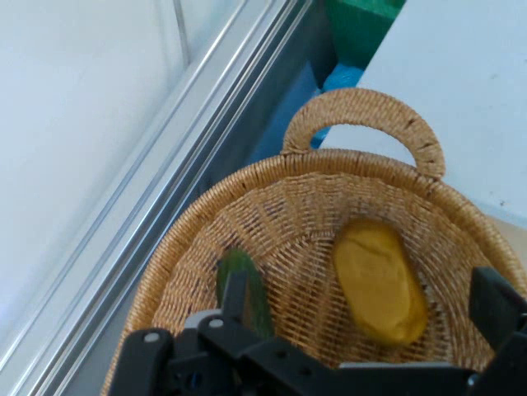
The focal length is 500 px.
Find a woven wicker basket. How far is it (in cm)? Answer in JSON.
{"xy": [282, 208], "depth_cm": 39.3}
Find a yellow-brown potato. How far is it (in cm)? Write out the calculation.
Position in the image: (384, 296)
Edges: (354, 220), (404, 344)
Size in the image = √((404 - 354)² + (344 - 220)²) = 134 px
True size ≈ 8.8 cm
Distance = focal length · true size / size in the image = 500 · 8.8 / 134 = 32.8 cm
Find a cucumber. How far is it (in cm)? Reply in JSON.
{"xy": [236, 260], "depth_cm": 38.1}
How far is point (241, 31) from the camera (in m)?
0.56
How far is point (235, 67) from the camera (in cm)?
54.2
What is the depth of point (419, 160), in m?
0.32
